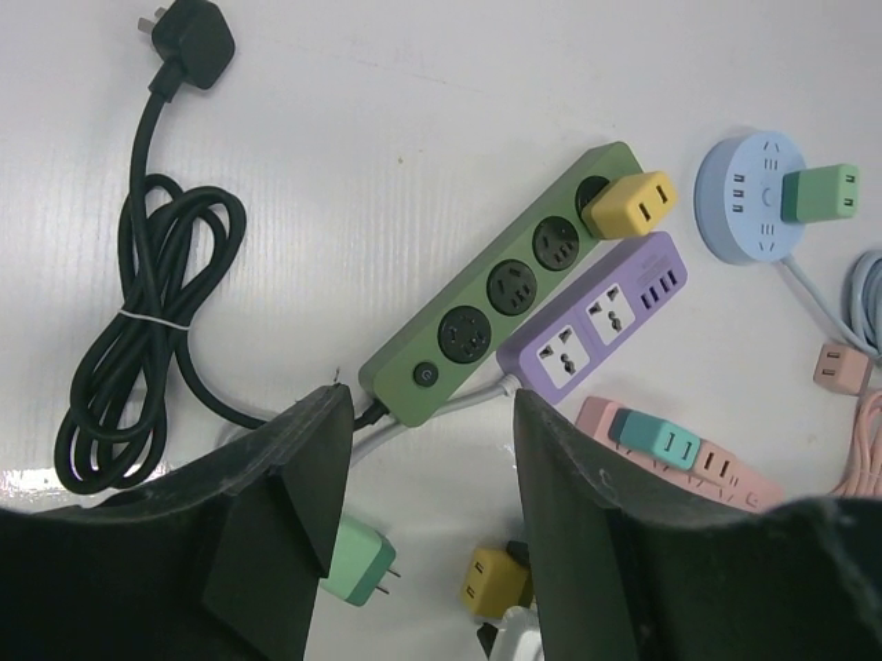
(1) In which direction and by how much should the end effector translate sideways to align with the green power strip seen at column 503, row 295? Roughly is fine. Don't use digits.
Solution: right by four centimetres
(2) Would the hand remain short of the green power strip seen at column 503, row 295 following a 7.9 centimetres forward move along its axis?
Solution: yes
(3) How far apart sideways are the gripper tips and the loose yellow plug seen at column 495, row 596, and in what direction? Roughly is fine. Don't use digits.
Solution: right by four centimetres
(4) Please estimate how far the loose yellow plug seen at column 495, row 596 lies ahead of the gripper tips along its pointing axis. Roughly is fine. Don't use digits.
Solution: one centimetre
